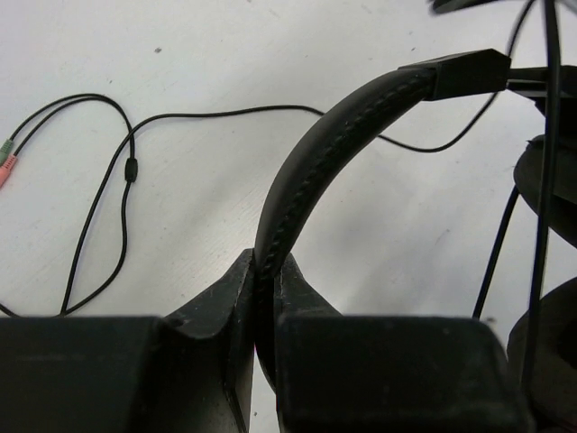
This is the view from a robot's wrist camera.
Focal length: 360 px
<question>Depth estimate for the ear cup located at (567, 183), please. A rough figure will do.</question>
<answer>about 13 cm</answer>
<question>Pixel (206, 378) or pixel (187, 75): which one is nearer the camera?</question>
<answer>pixel (206, 378)</answer>
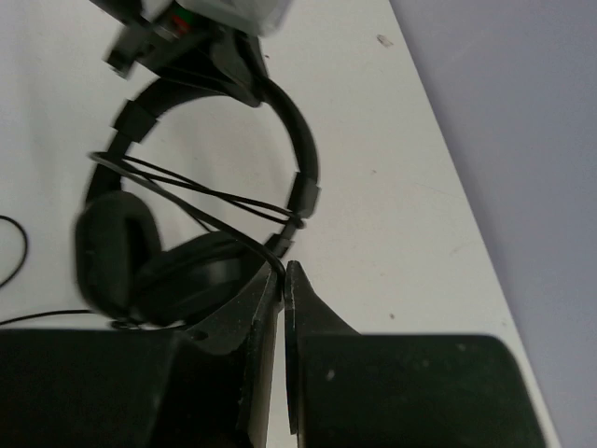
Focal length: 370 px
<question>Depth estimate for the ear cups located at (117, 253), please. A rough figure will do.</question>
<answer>about 24 cm</answer>
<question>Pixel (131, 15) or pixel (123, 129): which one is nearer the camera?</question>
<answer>pixel (131, 15)</answer>
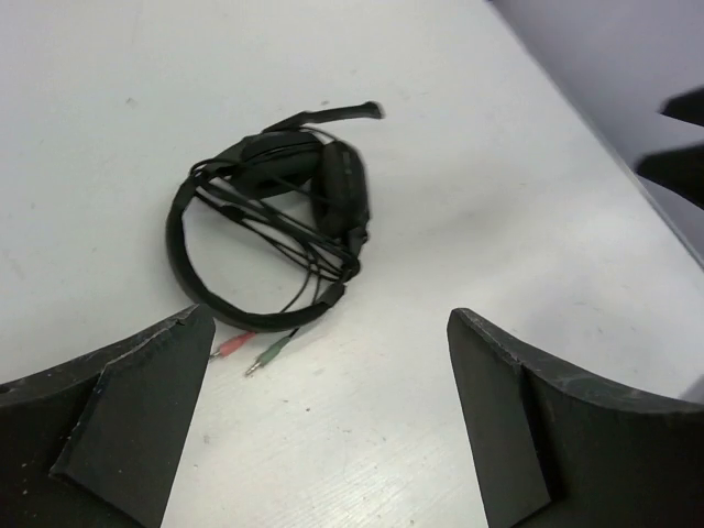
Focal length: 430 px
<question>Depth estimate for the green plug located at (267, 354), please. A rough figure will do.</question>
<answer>about 36 cm</answer>
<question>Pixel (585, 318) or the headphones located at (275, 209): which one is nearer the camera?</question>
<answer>the headphones located at (275, 209)</answer>
